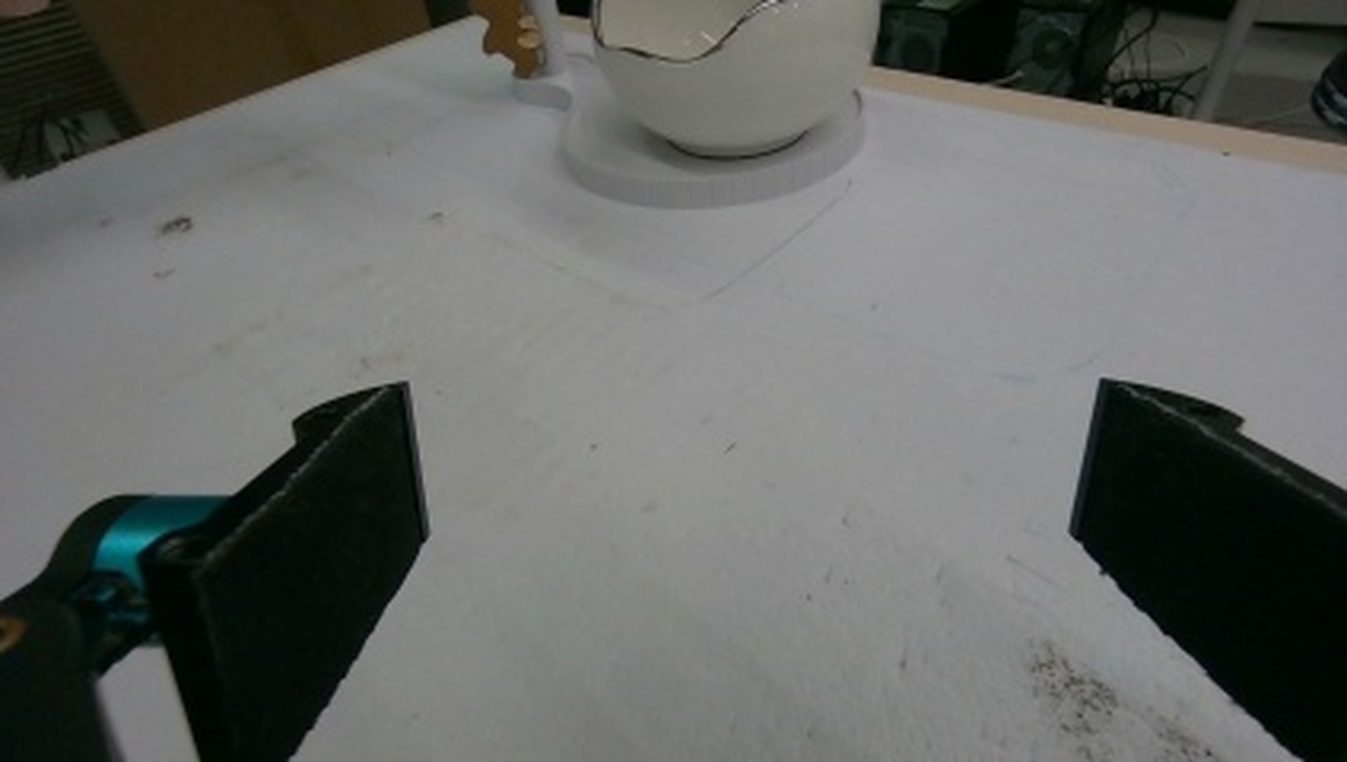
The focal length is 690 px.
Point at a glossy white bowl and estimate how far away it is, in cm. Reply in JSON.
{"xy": [732, 71], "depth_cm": 28.4}
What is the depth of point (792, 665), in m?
0.166
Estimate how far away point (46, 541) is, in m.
0.220
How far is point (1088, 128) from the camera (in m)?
0.350
